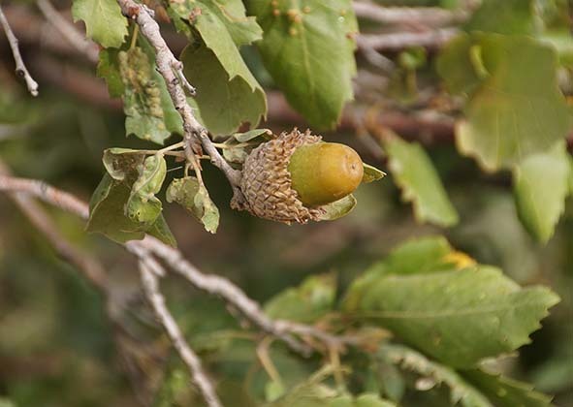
Which one is less deep in the scene, point [236, 26] or point [421, 310]? Tell me briefly. Looks like point [236, 26].
Checking: how far is the thin twig located at [222, 292] from my camera right now? Answer in a sentence. It's roughly 15.0 inches from the lens.
Say the depth of point [419, 329]. Tell me briefly. Close to 14.8 inches.
Between point [554, 194] and the green leaf located at [453, 310], what's the distance? Tell me briefly. Estimated: 2.6 inches.
How far back from the lens is point [554, 194]? Tell me briefly. 16.5 inches.
Give me the range from the camera to the green leaf located at [453, 310]. Answer in a sentence. It's 14.5 inches away.
